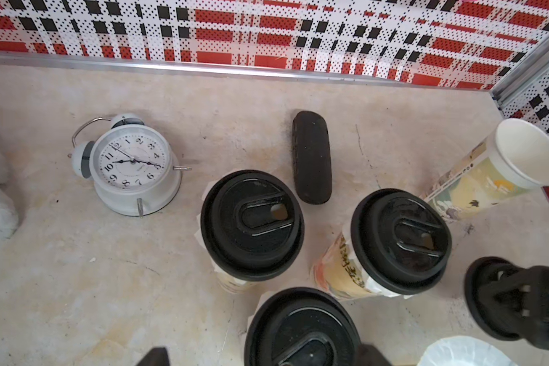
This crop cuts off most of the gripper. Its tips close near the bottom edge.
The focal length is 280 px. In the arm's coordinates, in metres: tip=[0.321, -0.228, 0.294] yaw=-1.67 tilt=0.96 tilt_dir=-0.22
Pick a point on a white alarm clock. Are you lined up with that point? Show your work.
White alarm clock: at (128, 165)
Going straight down, the gripper lands at: (219, 359)
Error right in the image ≈ -0.138 m
Error up in the image ≈ 0.216 m
Image right, in the arm's axes = (cos(yaw), sin(yaw)) = (cos(-1.67), sin(-1.67)) = (-0.099, -0.995)
Image up, in the arm's axes = (-sin(yaw), cos(yaw)) = (0.995, -0.099)
Move = error right * image right + error up * image up = -0.138 * (-0.099, -0.995) + 0.216 * (0.995, -0.099) = (0.229, 0.116) m
Goal = tip + move = (0.321, -0.228) + (0.229, 0.116) = (0.550, -0.112) m
Distance to move = sqrt(0.229^2 + 0.116^2) = 0.257 m
Lined up (within 0.02 m)? 0.257 >= 0.02, so no
